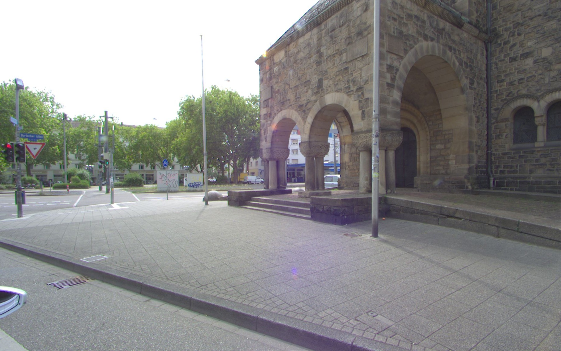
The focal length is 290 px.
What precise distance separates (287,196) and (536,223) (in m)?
8.21

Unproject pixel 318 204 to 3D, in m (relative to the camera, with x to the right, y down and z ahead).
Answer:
(1.05, 0.64, 7.93)

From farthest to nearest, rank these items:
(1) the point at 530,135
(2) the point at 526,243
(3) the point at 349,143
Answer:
(3) the point at 349,143
(1) the point at 530,135
(2) the point at 526,243

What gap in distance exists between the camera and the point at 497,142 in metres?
11.9

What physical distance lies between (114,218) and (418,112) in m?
13.1

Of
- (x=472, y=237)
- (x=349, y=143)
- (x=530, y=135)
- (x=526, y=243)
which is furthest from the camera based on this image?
(x=349, y=143)

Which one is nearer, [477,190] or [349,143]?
[477,190]

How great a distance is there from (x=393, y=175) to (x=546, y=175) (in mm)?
6724

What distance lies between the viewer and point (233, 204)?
1277 cm

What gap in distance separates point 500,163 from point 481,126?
1673 mm

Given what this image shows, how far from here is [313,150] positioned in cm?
1100

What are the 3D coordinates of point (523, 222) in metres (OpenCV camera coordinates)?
(4.47, 0.74, 5.28)

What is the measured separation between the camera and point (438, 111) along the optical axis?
1218cm

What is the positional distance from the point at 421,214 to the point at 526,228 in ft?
7.39

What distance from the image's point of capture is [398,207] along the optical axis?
7861 millimetres

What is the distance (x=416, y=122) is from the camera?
42.9 feet

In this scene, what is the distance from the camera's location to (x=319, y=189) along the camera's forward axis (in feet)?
37.4

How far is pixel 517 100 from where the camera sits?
1131 cm

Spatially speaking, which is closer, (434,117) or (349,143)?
(434,117)

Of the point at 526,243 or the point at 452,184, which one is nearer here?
the point at 526,243

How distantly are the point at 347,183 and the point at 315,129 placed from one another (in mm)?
6362

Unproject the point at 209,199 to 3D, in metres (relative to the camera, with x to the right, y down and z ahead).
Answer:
(-4.20, 1.09, 16.98)

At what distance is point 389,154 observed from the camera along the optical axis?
872 centimetres
